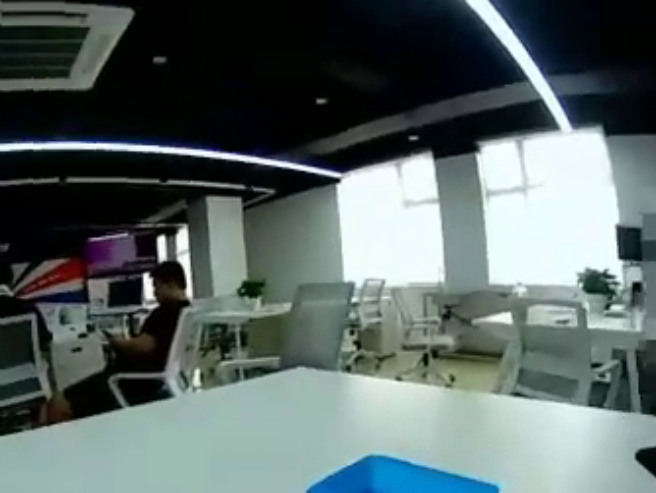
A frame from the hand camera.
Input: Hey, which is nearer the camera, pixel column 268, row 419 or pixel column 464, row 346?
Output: pixel column 268, row 419
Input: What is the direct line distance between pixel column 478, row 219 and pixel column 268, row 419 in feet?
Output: ~13.3 ft
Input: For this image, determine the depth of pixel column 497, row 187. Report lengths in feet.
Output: ~14.0 ft
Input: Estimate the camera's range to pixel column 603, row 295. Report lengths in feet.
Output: ~8.1 ft
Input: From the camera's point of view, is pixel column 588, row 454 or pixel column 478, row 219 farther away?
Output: pixel column 478, row 219
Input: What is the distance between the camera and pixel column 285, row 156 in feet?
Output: ~15.6 ft
